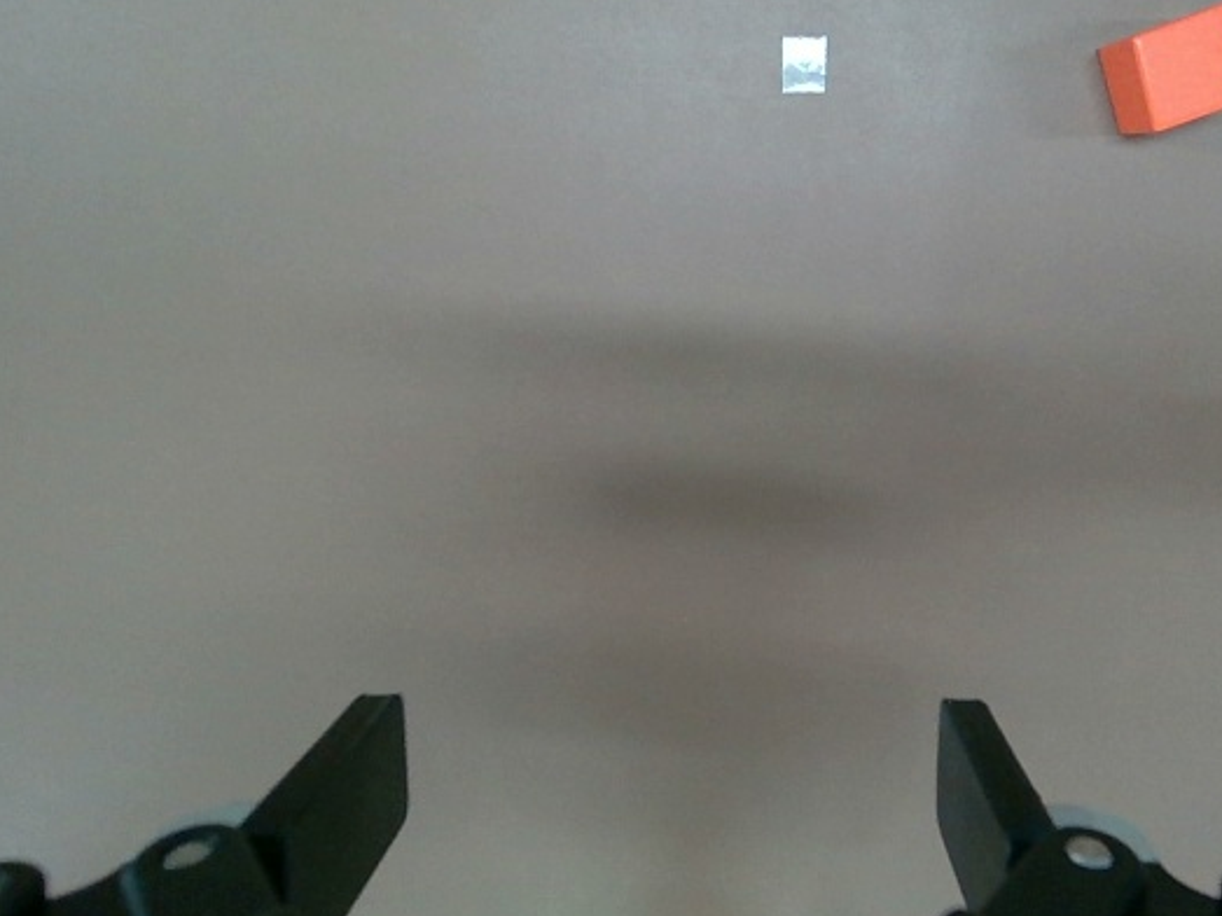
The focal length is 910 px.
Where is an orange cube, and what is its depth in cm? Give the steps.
Position in the image: (1178, 73)
Opposite edges: (1160, 27), (1192, 120)
Size in the image = √((1192 − 1160)² + (120 − 27)²) = 98 px
Real size ≈ 4.9 cm
Distance from the camera = focal length × real size / size in the image = 910 × 4.9 / 98 = 45.5 cm
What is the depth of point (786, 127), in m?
0.503
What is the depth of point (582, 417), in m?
0.550
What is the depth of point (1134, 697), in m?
0.587
